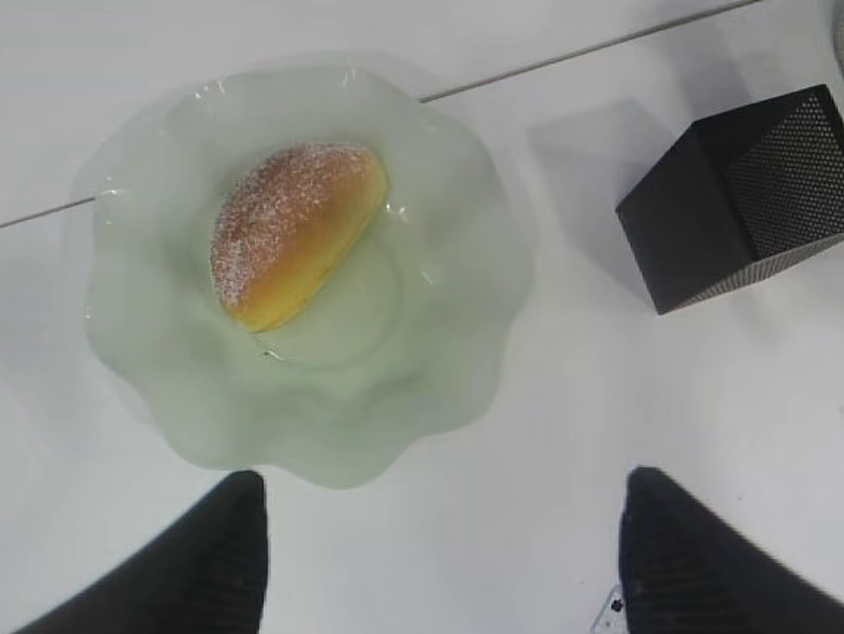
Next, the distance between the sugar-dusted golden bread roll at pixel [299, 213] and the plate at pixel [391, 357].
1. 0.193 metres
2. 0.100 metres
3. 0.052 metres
2.

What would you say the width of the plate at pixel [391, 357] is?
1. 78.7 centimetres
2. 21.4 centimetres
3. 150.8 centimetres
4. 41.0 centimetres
2.

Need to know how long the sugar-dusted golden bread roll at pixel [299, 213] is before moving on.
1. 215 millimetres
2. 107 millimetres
2.

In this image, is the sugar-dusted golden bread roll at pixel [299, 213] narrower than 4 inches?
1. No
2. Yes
2.

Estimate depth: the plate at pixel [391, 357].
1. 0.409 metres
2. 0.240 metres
1.

